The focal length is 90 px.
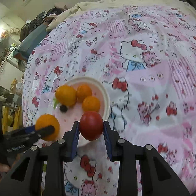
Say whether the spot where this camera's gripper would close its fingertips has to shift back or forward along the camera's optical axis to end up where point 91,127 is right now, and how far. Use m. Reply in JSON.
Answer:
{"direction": "back", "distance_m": 0.021}

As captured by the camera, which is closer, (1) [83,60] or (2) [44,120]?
(2) [44,120]

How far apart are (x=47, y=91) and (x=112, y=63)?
0.253 m

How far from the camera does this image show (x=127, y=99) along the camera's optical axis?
19.7 cm

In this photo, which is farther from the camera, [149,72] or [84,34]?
[84,34]

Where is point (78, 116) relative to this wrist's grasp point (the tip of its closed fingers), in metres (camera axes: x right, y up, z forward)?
(-0.043, -0.009, 0.116)

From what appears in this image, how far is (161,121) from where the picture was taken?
157 millimetres

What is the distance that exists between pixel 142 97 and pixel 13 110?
231.8 centimetres

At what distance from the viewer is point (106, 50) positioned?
11.40 inches

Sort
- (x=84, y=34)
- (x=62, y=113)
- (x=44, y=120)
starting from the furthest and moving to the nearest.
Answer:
(x=84, y=34)
(x=62, y=113)
(x=44, y=120)

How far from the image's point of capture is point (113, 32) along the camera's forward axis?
0.309 meters

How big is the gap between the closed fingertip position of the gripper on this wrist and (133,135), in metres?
0.099

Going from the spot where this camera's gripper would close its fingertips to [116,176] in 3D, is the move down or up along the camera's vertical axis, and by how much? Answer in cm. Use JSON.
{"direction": "down", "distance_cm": 11.4}

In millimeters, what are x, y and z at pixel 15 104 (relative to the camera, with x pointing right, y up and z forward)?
(-1797, -128, 1431)

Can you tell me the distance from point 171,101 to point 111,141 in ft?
0.553

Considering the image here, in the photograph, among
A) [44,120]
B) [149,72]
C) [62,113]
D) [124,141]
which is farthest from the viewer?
[62,113]

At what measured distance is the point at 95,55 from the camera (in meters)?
0.298

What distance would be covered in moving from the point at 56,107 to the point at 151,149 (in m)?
0.279

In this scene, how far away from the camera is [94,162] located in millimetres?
173

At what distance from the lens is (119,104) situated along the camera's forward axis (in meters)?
0.202

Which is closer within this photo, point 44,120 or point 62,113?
point 44,120

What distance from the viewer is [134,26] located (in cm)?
25.3

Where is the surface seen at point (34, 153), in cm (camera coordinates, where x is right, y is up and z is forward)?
(-5.1, -4.5, 5.2)

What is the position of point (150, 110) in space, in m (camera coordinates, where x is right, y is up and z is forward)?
(0.112, -0.027, 0.173)

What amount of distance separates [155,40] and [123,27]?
0.153 m

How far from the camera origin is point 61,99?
0.774ft

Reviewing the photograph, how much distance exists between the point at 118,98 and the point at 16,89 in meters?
2.165
